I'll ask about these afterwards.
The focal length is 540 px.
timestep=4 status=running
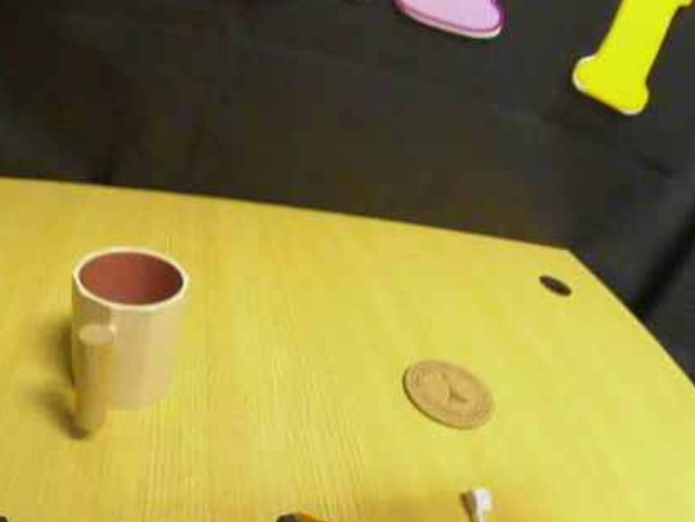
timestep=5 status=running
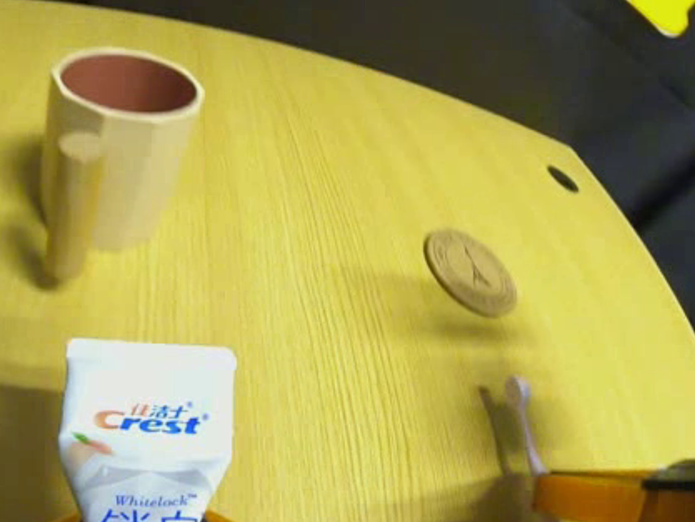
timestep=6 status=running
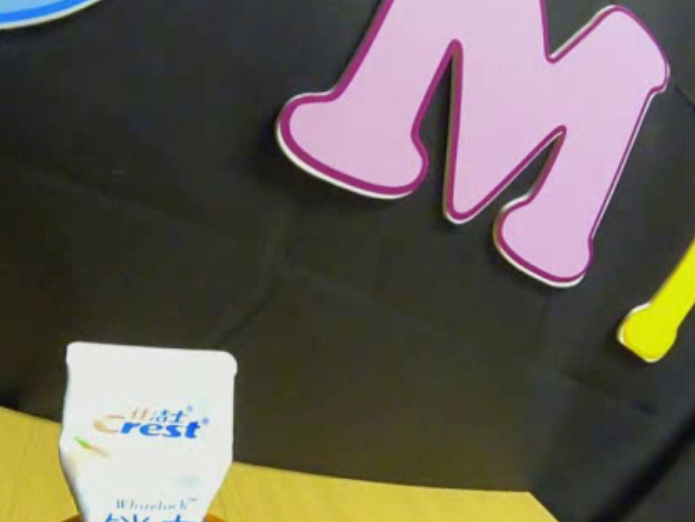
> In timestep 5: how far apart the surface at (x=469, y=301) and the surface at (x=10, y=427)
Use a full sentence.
The segment joining the surface at (x=469, y=301) and the surface at (x=10, y=427) has a length of 321mm.
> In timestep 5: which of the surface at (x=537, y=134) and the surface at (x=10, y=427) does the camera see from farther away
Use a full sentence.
Measured from the camera, the farther of the surface at (x=537, y=134) and the surface at (x=10, y=427) is the surface at (x=537, y=134).
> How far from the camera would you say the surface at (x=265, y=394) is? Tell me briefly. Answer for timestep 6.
The camera depth at the surface at (x=265, y=394) is 432mm.
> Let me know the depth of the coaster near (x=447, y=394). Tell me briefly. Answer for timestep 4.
The coaster near (x=447, y=394) lies at roughly 464mm from the camera.
